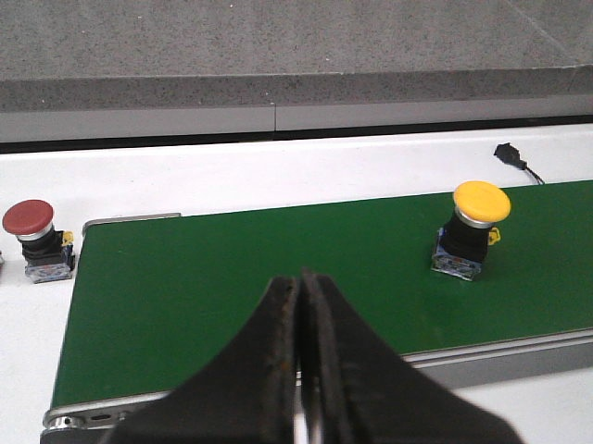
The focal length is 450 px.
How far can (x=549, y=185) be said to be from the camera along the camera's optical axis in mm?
442

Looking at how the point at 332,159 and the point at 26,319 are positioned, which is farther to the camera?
the point at 332,159

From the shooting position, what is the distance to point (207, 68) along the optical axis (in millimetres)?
510

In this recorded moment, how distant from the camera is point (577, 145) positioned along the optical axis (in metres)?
0.605

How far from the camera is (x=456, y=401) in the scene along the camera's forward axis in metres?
0.063

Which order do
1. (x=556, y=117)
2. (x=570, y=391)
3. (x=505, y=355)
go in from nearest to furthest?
(x=505, y=355)
(x=570, y=391)
(x=556, y=117)

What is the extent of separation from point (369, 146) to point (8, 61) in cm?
42.3

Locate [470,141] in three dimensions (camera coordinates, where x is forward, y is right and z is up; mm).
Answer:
(600, 227, 78)

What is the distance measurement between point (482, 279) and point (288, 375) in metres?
0.316

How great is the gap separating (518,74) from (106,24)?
0.512 m

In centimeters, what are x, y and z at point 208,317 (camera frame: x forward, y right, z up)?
(32.2, -6.3, -8.2)

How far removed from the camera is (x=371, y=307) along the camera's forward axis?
1.099ft

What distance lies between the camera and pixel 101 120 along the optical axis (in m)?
0.533

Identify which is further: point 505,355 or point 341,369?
point 505,355

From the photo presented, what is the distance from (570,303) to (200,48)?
1.503ft

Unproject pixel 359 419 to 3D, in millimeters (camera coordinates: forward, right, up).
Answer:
(59, 8, -28)

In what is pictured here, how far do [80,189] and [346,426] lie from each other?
50.3 cm

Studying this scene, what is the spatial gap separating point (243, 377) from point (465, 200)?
29.5 cm

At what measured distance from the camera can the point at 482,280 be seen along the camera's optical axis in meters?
0.356

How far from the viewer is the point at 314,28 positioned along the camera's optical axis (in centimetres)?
60.0

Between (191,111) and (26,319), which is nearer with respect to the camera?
(26,319)

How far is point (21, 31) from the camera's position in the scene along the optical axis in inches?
21.51

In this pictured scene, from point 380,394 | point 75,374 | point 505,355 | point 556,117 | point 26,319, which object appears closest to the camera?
point 380,394
